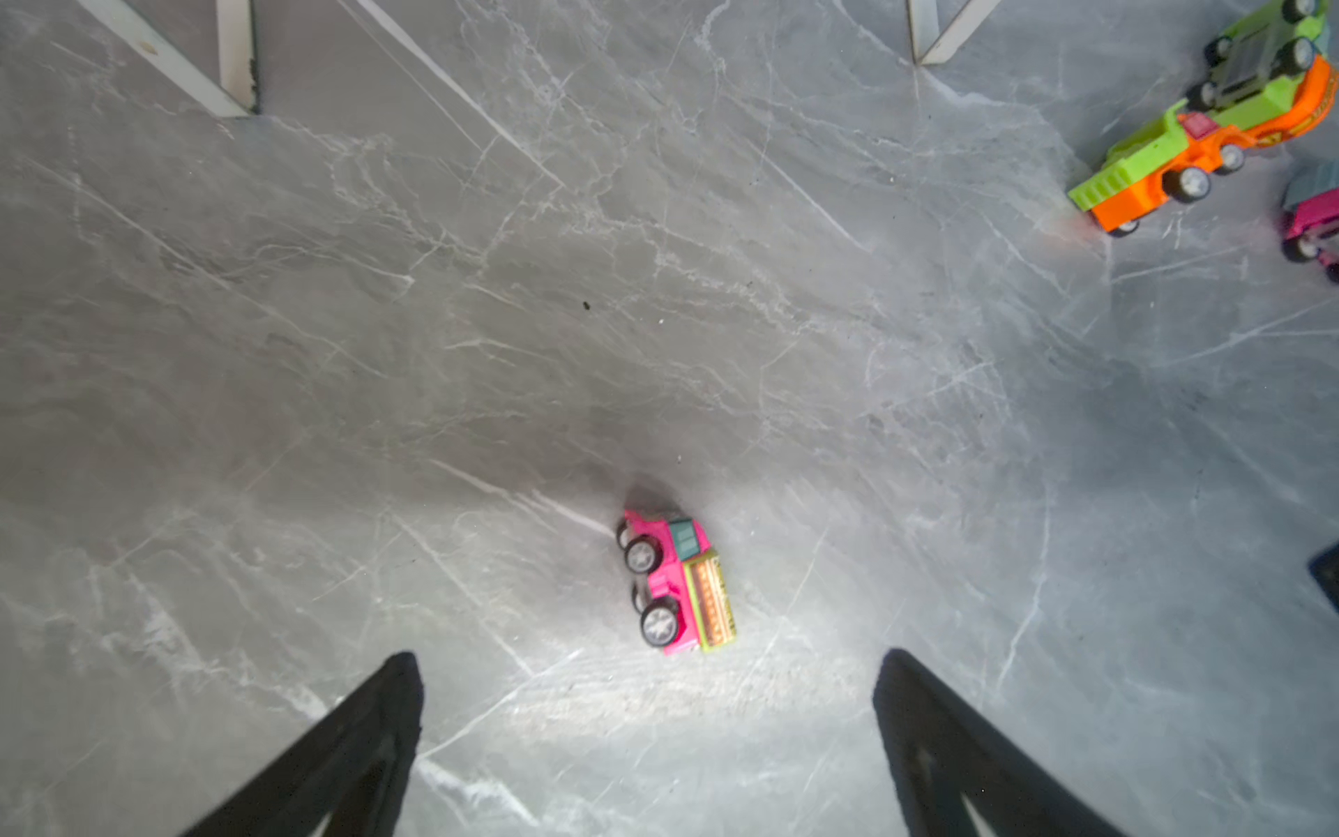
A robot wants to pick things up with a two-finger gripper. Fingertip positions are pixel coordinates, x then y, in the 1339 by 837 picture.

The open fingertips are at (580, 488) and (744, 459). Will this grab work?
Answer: No

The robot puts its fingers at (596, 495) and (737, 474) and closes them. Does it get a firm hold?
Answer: No

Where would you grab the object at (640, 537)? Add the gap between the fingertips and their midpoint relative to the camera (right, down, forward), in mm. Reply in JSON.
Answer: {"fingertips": [[604, 584], [741, 553]], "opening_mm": 54, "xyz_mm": [8, 57, 180]}

